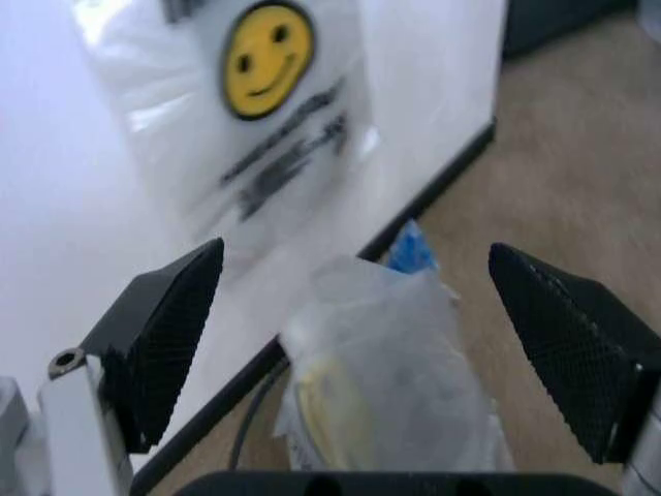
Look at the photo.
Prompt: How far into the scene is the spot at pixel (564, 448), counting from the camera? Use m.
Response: 0.49

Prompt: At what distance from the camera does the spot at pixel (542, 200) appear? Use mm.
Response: 715

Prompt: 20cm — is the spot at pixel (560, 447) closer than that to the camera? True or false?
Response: False.

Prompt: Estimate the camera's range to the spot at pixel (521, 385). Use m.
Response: 0.55

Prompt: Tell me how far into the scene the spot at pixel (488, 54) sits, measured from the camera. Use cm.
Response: 68

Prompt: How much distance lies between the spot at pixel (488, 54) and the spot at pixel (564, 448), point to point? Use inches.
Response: 22

